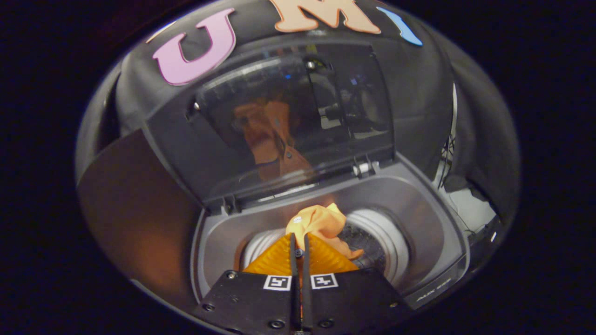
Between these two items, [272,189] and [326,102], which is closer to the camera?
[326,102]

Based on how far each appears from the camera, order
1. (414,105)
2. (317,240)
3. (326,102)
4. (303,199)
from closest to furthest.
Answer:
(317,240), (326,102), (303,199), (414,105)

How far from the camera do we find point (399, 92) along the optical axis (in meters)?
0.34

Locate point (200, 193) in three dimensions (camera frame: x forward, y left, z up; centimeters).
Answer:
(23.6, 18.4, -4.2)

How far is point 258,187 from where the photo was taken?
0.23m

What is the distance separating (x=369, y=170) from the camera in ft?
0.71

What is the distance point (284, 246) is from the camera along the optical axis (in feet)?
0.38

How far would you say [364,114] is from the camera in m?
0.19

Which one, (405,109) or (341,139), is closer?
(341,139)

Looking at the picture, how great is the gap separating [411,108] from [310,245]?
559 millimetres

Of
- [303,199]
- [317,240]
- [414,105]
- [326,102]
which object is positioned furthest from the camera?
[414,105]

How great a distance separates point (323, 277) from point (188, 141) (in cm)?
24.5

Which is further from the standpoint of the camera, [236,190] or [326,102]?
[236,190]

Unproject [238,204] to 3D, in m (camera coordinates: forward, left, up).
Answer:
(0.228, 0.102, -0.058)

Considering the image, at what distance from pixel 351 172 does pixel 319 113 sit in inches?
4.33

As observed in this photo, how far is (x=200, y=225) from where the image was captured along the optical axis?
0.21 metres

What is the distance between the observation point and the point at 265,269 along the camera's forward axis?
81mm

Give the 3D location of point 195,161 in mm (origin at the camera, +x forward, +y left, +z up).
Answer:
(199, 167, 23)

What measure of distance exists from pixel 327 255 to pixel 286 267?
0.03 metres

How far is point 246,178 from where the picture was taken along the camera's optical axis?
230mm

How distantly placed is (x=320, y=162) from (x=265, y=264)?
6.96 inches

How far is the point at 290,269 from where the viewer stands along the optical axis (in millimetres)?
82

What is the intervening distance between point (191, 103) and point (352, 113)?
223 mm
